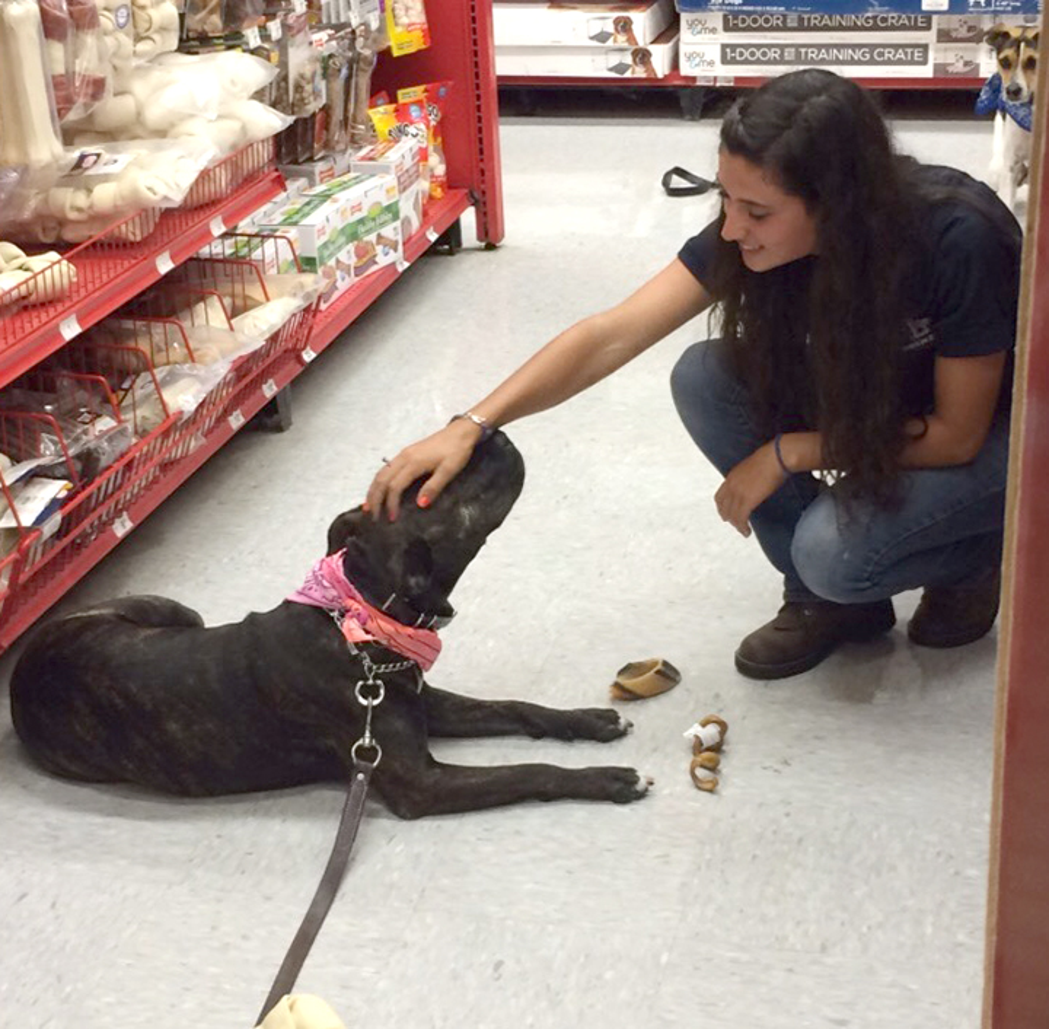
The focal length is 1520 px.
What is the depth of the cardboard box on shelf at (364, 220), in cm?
404.3
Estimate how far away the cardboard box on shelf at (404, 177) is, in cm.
431.6
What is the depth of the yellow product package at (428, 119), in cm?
473.4
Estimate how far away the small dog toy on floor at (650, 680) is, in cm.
251.0
